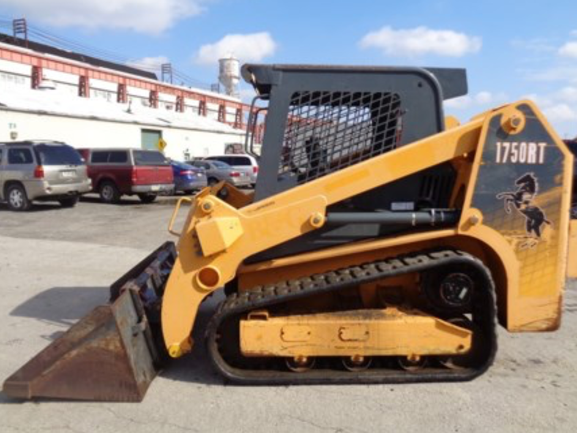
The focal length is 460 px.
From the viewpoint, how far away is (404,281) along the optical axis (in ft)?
11.7

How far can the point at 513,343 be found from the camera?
4118 mm

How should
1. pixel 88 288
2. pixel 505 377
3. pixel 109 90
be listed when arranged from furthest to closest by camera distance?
pixel 109 90
pixel 88 288
pixel 505 377

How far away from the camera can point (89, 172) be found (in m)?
15.5

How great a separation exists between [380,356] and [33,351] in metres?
2.99

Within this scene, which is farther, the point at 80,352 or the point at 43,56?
the point at 43,56

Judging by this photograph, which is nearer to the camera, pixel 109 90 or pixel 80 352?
pixel 80 352

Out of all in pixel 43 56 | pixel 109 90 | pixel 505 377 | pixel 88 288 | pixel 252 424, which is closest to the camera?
pixel 252 424

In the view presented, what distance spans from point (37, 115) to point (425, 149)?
71.3 feet

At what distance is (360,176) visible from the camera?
10.5 feet

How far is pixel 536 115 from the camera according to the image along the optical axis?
3.21 m

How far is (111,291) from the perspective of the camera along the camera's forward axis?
14.8 ft

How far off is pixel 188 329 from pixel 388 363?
151cm

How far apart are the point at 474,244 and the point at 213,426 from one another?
2.22 metres

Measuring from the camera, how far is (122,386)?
10.4ft

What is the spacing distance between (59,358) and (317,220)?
2.01 m

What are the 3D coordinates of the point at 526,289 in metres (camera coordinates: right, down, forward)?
(1.71, 0.53, 3.33)

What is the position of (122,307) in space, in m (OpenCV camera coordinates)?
(-1.20, 0.65, 3.34)

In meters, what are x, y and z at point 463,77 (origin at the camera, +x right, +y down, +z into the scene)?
(1.33, -1.06, 3.52)

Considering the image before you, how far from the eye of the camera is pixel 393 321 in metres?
3.28

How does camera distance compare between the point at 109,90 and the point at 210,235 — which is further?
the point at 109,90

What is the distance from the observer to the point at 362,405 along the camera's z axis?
3.10 m

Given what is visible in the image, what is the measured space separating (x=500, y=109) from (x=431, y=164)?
0.61 m
